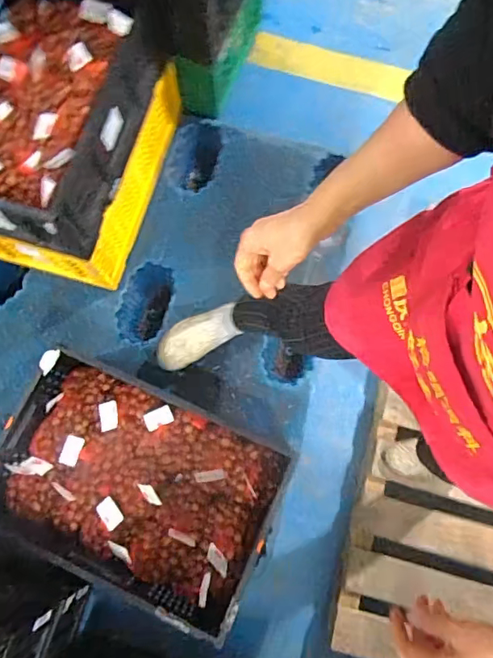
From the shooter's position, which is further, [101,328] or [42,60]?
[101,328]

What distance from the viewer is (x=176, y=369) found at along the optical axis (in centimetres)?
122.0

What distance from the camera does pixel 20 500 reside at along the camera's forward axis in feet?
3.724

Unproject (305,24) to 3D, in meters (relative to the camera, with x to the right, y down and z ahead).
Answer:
(0.204, -1.051, 1.724)

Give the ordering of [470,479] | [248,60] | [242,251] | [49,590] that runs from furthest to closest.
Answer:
[248,60] > [49,590] > [470,479] > [242,251]

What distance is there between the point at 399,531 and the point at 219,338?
64.7 centimetres

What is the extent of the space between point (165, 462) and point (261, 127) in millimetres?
1003

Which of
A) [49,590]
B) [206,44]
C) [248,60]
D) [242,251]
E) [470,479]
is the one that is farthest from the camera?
[248,60]

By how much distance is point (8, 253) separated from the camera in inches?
51.68

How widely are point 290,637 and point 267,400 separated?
0.633m

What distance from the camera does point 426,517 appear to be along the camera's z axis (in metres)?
1.245

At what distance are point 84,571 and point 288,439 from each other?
55.6 cm

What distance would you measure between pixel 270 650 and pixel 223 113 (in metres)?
1.493

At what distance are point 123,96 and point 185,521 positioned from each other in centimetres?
96.7

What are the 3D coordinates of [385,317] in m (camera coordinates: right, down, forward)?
(0.189, -0.015, 0.684)

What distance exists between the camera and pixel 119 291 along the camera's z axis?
4.460ft

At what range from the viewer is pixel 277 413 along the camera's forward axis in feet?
4.260

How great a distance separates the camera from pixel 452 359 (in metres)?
0.474

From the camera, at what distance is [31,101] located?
1.142 metres

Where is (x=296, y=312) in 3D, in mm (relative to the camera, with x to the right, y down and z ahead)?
(84, -28, 846)

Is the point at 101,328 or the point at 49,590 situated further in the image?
the point at 101,328

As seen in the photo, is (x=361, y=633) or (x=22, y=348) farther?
(x=22, y=348)

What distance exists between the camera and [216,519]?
1116 mm
